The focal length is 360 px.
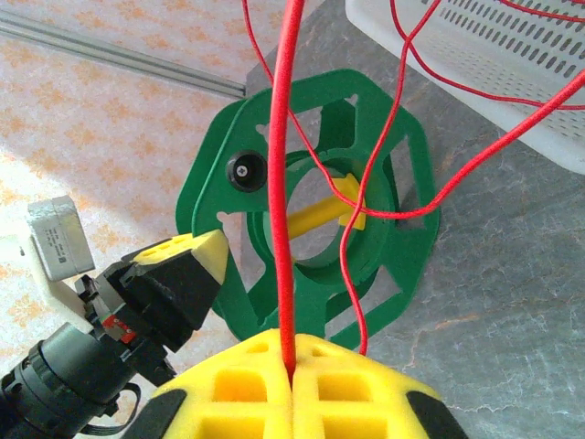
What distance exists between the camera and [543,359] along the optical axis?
306mm

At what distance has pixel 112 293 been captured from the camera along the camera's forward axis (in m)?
0.219

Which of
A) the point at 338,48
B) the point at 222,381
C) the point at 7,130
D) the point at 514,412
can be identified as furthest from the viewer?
the point at 7,130

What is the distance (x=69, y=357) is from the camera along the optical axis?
218 mm

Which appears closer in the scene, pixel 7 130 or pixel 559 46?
pixel 559 46

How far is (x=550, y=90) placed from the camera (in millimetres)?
316

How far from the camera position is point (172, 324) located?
0.244m

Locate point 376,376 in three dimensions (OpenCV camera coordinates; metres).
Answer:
(0.016, 0.031, 0.069)

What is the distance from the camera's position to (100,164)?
0.759 metres

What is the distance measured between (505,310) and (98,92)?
2.767ft

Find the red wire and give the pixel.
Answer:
(283, 183)

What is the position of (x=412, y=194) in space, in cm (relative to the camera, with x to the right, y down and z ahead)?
(14.1, -2.7, 43.4)

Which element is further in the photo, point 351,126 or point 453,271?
point 453,271

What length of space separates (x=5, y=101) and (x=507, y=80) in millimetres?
837

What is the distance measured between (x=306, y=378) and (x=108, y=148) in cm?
83.3

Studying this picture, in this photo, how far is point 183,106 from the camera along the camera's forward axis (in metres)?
0.873

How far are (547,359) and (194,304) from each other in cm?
29.9

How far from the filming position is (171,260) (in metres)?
0.235
